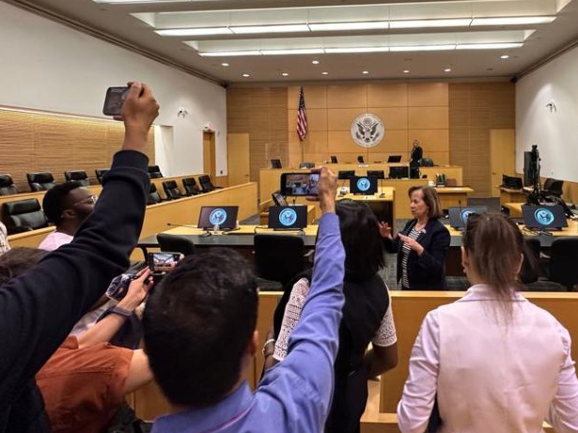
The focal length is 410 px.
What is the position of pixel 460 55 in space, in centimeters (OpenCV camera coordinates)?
(456, -425, 991)

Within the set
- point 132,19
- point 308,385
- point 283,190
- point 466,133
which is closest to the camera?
point 308,385

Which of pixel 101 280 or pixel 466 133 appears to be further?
pixel 466 133

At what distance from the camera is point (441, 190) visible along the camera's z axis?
934 centimetres

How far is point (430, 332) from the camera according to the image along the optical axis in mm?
1169

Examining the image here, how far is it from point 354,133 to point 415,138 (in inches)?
84.8

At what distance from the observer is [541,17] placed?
21.0 feet

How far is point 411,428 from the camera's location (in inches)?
47.7

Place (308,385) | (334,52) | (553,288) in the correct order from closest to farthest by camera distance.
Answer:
1. (308,385)
2. (553,288)
3. (334,52)

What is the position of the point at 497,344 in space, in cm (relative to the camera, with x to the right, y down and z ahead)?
(56, 34, 108)

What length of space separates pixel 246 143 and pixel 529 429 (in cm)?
1475

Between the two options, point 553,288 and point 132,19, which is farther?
point 132,19

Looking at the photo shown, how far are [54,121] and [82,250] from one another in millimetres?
8967

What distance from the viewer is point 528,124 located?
11.5 meters

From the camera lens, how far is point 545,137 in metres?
10.3

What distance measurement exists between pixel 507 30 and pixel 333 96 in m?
7.02

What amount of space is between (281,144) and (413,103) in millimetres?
4907

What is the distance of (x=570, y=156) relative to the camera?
8.91m

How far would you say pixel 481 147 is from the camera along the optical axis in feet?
43.8

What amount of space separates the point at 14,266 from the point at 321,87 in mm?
13865

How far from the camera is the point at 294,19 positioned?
7644 mm

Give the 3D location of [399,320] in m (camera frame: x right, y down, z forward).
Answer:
(0.73, 0.66, 2.67)

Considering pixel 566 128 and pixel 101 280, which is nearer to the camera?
pixel 101 280
